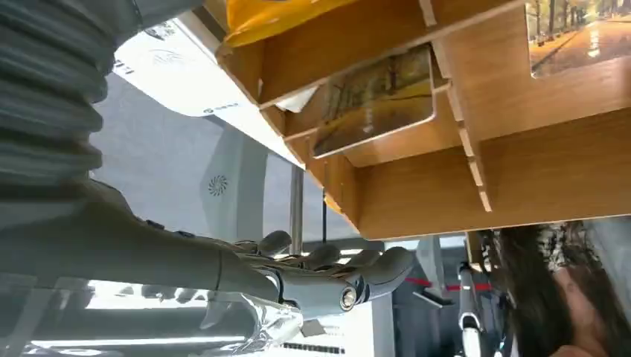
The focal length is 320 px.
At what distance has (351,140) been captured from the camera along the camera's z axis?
0.429ft

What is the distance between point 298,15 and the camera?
0.145 metres

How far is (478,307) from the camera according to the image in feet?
5.735

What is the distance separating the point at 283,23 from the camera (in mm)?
149

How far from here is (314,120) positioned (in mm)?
185

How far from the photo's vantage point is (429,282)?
325.7 cm

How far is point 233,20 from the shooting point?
0.537ft

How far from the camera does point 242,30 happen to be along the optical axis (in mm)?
158
